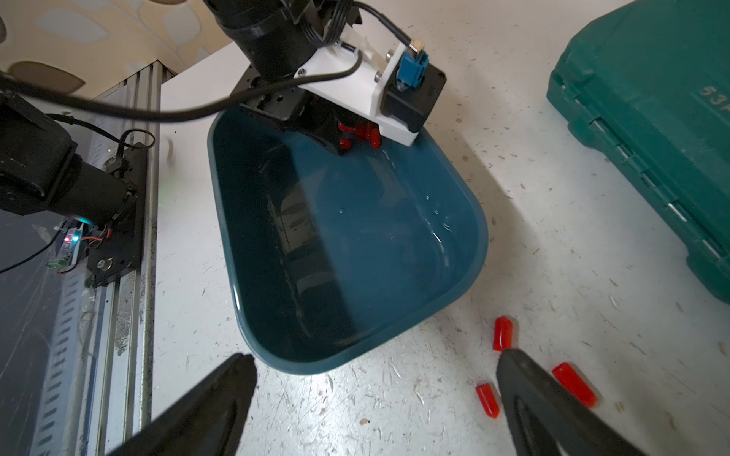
The gap from the gripper tips to the green case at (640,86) is around 241 millimetres.
The lateral move that lines the hand up with the blue tray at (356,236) is 15 millimetres to the left.
For the fingertips to be even with the blue tray, the arm must advance 151 millimetres.
